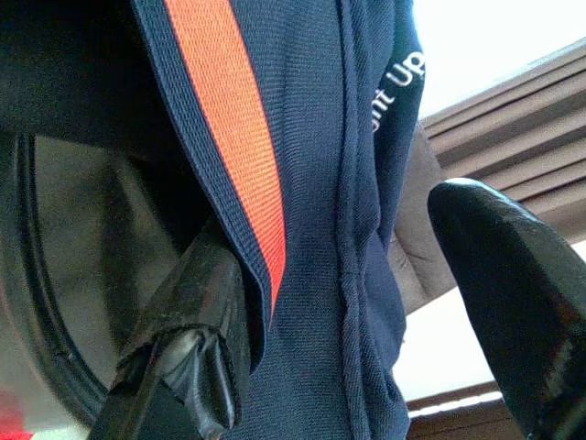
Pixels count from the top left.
| camera depth of the surface at (278, 125) (cm) | 9.5 |
| measured distance the surface at (528, 214) to the surface at (542, 377) (cm) | 3.1 |
| camera-to-surface at (542, 377) distance (cm) | 6.3 |
| the surface at (395, 293) depth from viewpoint (cm) | 17.9 |
| the surface at (260, 349) z distance from camera (cm) | 9.1 |
